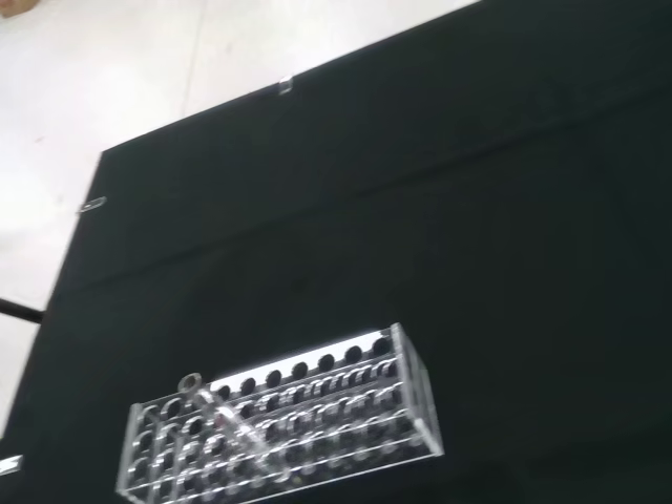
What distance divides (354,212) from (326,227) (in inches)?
1.46

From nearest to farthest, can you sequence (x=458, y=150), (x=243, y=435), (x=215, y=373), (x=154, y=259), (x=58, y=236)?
(x=243, y=435) → (x=215, y=373) → (x=458, y=150) → (x=154, y=259) → (x=58, y=236)

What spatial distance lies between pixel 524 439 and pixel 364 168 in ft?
1.33

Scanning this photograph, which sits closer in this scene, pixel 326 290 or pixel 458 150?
pixel 326 290

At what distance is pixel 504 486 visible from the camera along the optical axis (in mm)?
472

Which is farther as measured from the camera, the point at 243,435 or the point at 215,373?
the point at 215,373

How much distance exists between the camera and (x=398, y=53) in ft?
3.10

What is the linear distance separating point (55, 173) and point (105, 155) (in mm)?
1734

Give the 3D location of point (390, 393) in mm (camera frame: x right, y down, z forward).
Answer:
(40, 110, 502)

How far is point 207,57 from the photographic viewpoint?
2949mm

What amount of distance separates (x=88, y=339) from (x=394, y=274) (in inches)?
15.14

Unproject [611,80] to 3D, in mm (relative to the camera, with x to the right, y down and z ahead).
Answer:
(306, -194, 727)

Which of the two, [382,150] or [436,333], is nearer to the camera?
[436,333]

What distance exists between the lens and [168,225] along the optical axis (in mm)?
874

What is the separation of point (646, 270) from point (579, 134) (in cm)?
20.0

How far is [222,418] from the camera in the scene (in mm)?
488

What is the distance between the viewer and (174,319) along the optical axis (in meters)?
0.74

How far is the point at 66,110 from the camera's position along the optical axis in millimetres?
3052

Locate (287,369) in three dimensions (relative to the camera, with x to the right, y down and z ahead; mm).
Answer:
(-44, 98, 541)

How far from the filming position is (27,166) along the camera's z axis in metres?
2.78

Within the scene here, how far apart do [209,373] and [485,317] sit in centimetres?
28.6

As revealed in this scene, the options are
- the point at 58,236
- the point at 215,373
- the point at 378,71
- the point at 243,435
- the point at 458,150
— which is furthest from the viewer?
the point at 58,236

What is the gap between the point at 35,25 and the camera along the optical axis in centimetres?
400.7
